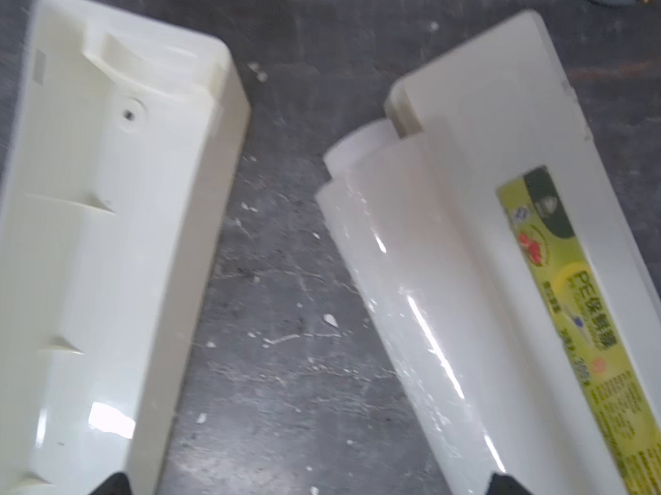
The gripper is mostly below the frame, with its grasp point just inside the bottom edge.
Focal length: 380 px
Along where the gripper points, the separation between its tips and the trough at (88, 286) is 5.8 inches.
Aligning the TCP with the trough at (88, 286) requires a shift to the left.
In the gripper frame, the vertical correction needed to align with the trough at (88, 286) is 1.0 inches down.
